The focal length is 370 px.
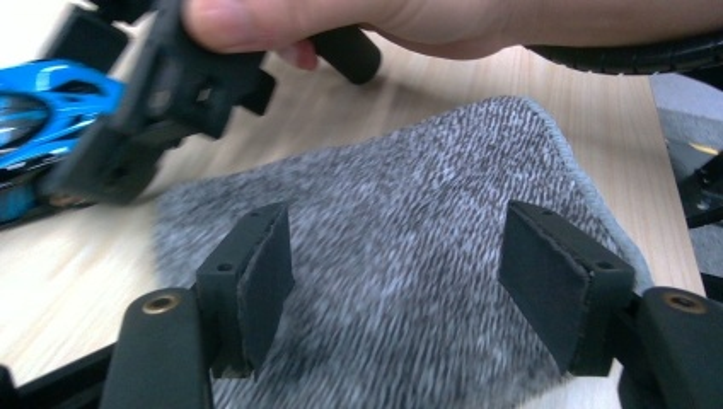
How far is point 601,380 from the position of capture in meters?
0.11

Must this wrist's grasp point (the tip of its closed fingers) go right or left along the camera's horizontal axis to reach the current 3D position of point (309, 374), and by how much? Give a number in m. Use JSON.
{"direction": "left", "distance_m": 0.023}

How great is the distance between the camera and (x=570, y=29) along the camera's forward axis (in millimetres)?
149

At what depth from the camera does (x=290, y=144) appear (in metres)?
0.18

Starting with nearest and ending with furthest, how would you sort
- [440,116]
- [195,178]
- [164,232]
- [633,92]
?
[164,232] → [195,178] → [440,116] → [633,92]

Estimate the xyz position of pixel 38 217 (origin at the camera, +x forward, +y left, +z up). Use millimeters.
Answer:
(144, 127, -5)

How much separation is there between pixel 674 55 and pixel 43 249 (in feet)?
0.84

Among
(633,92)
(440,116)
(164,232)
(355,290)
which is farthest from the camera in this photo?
(633,92)

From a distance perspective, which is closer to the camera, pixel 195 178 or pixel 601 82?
pixel 195 178

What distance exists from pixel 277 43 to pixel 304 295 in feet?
0.24

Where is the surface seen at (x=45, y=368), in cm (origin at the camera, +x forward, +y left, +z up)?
(11.4, 9.8, -5.1)

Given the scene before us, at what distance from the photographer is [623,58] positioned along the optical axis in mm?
158

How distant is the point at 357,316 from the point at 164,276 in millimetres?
65

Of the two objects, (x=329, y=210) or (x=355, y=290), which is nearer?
(x=355, y=290)

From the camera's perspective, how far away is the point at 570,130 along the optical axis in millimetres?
204

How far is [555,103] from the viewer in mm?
217

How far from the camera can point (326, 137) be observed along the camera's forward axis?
0.18 meters

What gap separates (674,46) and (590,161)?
2.35 inches

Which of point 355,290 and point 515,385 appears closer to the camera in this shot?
point 515,385

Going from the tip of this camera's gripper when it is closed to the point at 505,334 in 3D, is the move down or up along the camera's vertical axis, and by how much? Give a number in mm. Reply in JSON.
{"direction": "down", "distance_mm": 28}

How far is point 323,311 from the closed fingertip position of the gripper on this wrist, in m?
0.03

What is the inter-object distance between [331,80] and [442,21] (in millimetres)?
94

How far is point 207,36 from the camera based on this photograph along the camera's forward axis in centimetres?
9.8

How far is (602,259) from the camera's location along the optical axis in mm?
69

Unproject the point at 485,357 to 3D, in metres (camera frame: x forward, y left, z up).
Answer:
(0.097, -0.033, -0.040)

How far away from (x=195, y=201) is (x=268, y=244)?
0.08 metres

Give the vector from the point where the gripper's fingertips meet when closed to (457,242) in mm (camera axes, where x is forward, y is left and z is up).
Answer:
(17, -24, -6)
